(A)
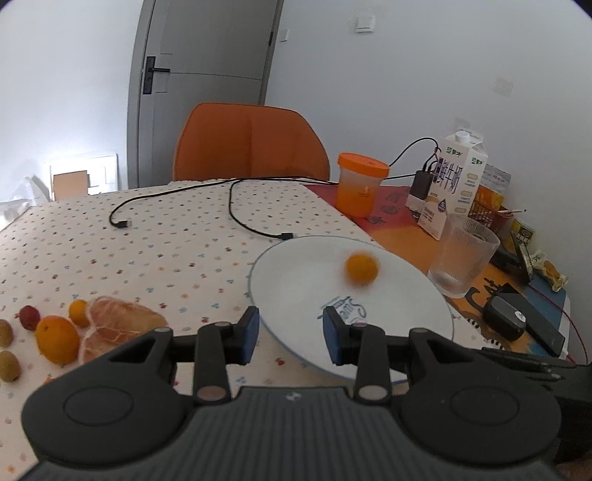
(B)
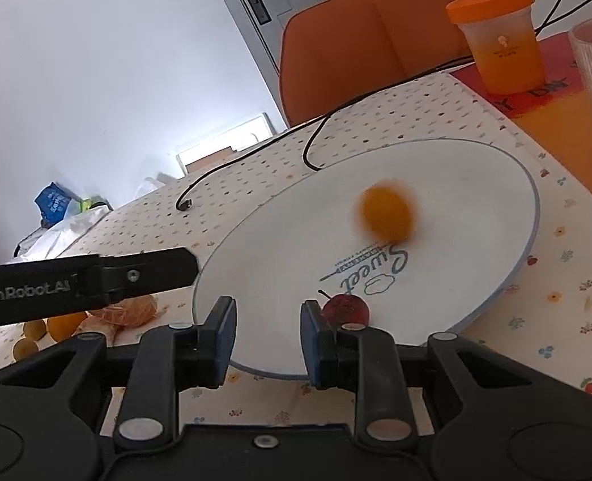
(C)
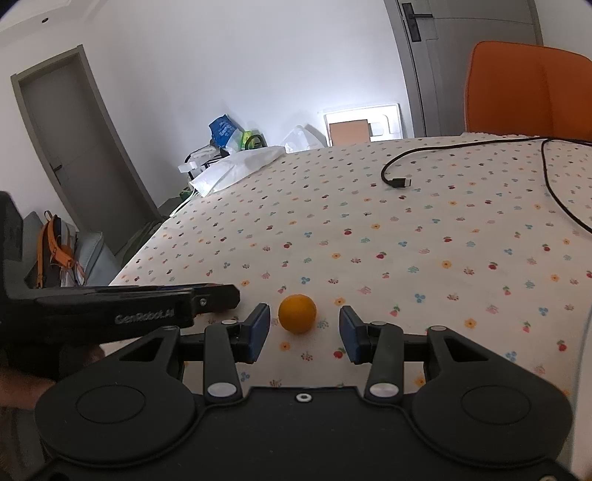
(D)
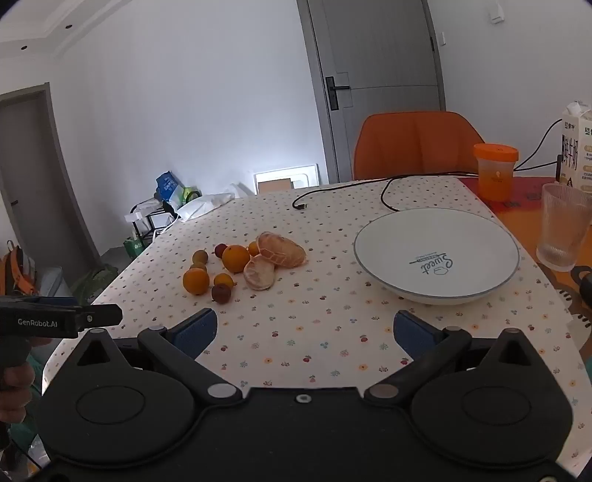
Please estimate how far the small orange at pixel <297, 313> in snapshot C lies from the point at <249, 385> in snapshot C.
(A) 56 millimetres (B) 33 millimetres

(A)

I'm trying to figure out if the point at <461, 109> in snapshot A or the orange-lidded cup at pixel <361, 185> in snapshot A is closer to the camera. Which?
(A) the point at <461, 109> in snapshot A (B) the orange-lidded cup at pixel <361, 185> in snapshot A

(B)

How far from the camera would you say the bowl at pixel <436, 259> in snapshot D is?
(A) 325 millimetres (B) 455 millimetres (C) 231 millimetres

(A)

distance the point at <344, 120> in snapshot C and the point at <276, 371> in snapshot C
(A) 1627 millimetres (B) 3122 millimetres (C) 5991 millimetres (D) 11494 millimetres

(A)

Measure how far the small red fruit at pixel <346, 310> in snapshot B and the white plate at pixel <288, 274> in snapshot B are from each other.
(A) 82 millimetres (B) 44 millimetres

(A)

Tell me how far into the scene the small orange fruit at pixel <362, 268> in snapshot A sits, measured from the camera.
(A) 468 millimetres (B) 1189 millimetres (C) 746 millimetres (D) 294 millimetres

(D)

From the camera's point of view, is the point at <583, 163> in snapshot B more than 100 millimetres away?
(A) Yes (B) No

(A)

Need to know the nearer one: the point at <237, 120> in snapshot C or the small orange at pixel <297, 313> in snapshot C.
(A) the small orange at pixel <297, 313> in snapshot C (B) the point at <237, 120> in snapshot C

(A)

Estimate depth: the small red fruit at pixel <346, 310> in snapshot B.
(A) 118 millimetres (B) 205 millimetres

(B)

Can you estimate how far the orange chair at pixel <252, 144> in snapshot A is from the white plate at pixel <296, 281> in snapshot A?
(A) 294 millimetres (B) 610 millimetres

(B)

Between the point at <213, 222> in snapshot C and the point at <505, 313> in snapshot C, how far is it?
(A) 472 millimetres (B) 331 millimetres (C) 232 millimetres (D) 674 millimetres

(B)

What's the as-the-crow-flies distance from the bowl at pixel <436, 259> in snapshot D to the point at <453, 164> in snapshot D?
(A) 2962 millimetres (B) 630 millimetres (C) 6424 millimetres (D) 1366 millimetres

(B)

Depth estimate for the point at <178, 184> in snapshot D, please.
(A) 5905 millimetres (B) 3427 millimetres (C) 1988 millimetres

(C)

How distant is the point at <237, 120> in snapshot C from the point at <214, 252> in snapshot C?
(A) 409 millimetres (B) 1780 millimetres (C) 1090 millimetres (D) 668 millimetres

(B)

